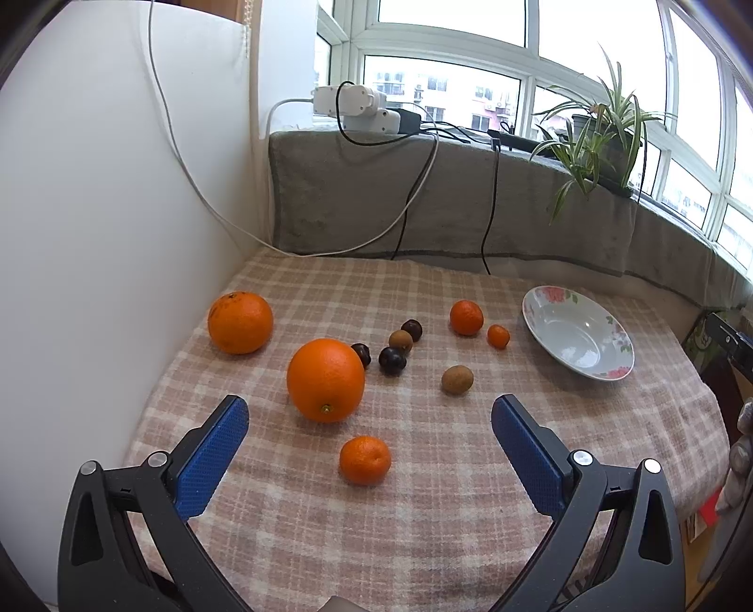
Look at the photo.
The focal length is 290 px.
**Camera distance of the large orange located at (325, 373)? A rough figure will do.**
About 20 cm.

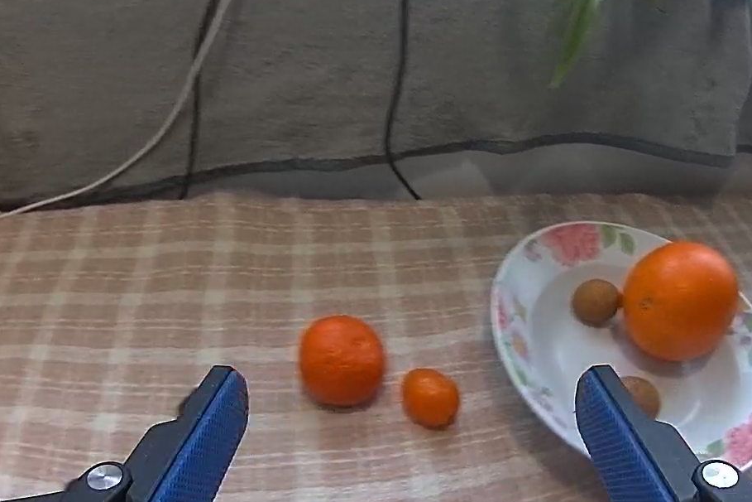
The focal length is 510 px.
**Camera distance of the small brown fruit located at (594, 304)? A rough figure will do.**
About 27 cm.

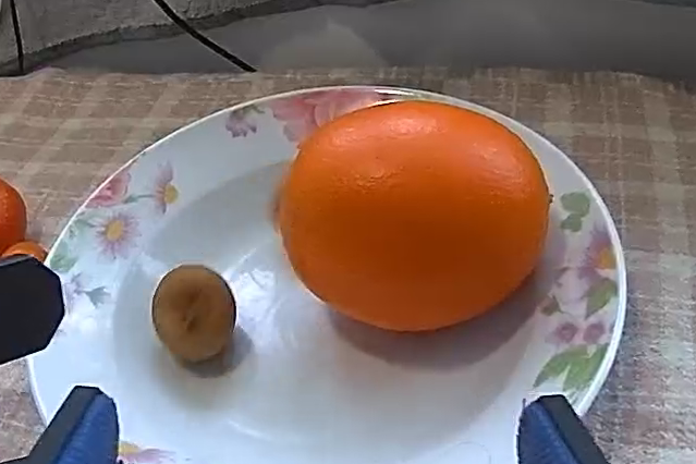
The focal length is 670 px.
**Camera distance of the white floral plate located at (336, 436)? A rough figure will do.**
About 18 cm.

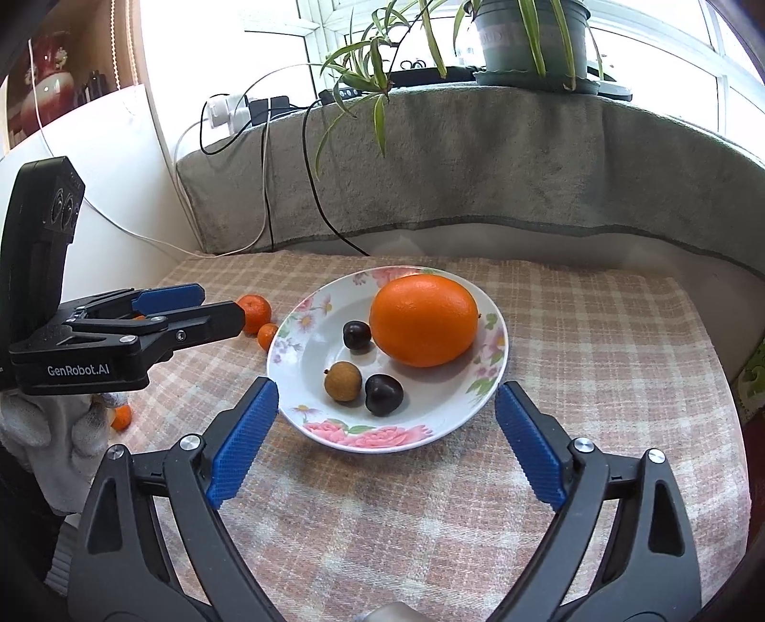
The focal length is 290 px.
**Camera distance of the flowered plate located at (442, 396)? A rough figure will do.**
About 19 cm.

